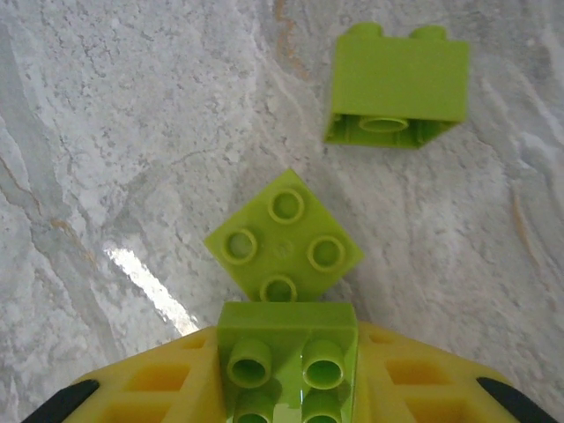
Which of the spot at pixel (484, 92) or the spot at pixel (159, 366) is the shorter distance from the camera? the spot at pixel (159, 366)
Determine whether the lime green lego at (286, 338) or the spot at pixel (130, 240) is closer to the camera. the lime green lego at (286, 338)
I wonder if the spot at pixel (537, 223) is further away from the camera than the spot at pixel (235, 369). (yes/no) yes
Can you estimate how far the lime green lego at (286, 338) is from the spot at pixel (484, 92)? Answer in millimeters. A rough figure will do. roughly 99 mm
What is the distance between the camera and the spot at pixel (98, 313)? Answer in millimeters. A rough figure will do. roughly 113 mm
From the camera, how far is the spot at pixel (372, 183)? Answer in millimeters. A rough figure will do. roughly 111 mm
